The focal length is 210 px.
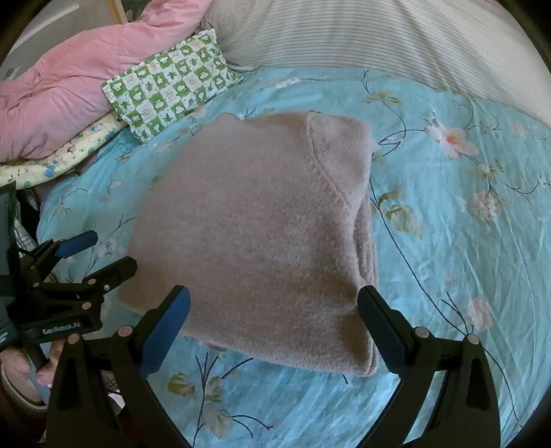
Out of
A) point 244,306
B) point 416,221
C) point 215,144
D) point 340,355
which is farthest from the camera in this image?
point 215,144

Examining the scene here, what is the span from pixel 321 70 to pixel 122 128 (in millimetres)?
574

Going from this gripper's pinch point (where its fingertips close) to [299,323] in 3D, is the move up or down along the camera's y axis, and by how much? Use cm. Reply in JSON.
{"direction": "down", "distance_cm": 2.0}

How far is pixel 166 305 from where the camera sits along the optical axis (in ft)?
0.281

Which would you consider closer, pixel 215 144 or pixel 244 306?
pixel 244 306

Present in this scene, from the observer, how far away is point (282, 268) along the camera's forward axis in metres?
0.133

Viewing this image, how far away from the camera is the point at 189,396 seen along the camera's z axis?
0.125 meters

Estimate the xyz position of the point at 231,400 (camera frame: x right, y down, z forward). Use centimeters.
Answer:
(-3.1, 12.9, 11.9)

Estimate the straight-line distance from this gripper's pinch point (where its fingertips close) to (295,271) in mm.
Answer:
16

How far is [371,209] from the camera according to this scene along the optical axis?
0.194 metres

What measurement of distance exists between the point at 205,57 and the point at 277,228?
56.6cm

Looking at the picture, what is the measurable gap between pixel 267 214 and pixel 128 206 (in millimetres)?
272

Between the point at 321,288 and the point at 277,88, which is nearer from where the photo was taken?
the point at 321,288

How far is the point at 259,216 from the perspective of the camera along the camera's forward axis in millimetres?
150

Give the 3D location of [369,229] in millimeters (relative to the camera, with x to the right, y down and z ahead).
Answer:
(73, 0, 151)

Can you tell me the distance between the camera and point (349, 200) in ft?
0.475

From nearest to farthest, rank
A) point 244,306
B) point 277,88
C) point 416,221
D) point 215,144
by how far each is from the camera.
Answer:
point 244,306 → point 416,221 → point 215,144 → point 277,88

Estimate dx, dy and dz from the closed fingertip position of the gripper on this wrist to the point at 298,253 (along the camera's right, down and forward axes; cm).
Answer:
(1.4, -2.1, 0.5)

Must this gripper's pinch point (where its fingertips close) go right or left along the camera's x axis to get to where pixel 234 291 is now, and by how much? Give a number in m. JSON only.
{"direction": "left", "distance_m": 0.027}

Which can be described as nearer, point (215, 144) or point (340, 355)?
point (340, 355)

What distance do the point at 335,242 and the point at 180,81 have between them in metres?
0.545

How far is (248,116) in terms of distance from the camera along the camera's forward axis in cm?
36.9

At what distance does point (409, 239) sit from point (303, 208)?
11.0 cm

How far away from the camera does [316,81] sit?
38.6 centimetres

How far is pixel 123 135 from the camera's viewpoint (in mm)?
466

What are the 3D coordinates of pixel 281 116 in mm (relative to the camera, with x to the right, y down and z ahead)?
(10, -144, 246)

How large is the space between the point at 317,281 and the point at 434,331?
0.110 metres
